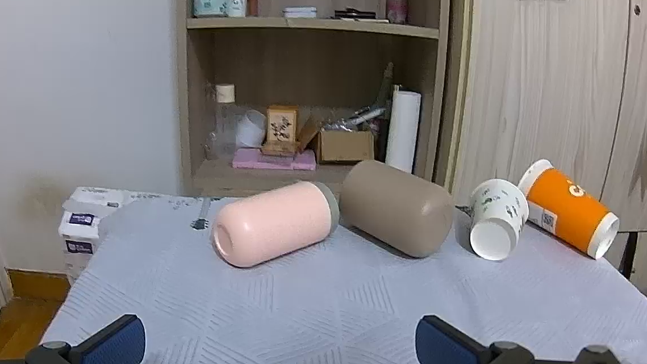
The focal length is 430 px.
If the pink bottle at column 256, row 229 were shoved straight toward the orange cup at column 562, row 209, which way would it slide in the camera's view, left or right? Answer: right
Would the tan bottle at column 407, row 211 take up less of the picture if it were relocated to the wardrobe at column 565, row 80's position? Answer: yes
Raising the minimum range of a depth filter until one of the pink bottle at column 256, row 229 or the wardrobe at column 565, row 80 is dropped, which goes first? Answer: the pink bottle
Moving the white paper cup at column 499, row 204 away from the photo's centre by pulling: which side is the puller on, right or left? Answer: right
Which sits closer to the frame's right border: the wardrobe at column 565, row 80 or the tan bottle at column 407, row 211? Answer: the wardrobe
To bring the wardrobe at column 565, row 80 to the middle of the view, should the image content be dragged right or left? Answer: left
